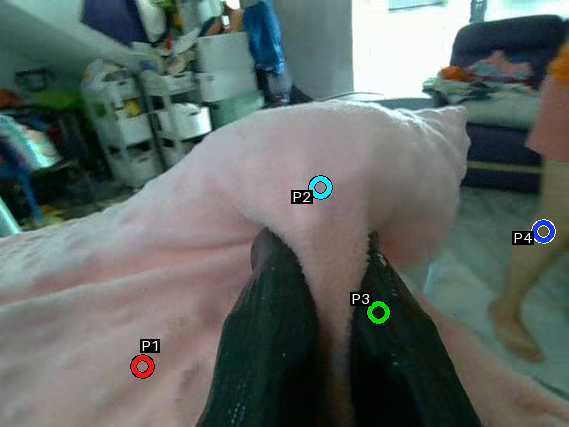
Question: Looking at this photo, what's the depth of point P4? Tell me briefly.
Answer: Estimated at 0.878m.

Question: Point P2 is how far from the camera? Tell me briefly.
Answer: Roughly 0.075m.

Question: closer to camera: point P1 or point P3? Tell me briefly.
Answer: Looks like point P3.

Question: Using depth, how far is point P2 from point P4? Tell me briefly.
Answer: Around 1.017m, point to point.

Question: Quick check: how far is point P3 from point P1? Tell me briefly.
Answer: roughly 0.070m

